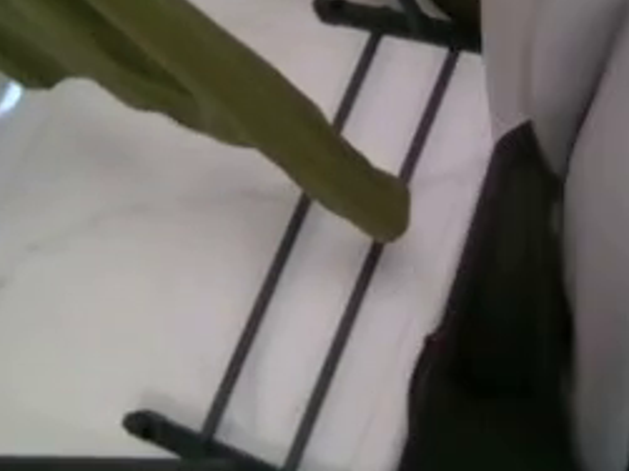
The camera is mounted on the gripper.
Distance of the spot at pixel column 26, row 346 from the lens, in metres? Number only.
1.45
Pick the farther one: the spot at pixel column 6, row 271 or the spot at pixel column 352, row 412.
spot at pixel column 6, row 271
How far back from the lens is the spot at pixel column 427, row 219, in metres? Number only.
1.21
What's the camera's distance to the spot at pixel column 16, row 146, in metres? Number only.
1.59
